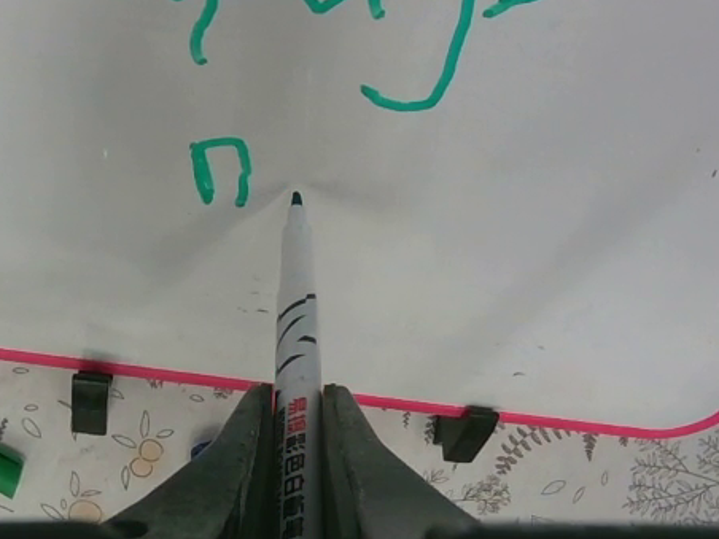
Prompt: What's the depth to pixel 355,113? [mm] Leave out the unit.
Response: 179

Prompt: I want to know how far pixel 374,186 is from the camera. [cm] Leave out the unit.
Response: 19.6

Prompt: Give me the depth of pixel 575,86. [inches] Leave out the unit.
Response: 7.0

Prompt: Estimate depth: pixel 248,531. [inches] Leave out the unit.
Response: 3.1

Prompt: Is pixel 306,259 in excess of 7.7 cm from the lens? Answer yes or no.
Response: Yes

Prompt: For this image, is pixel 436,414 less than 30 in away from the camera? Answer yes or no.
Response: Yes

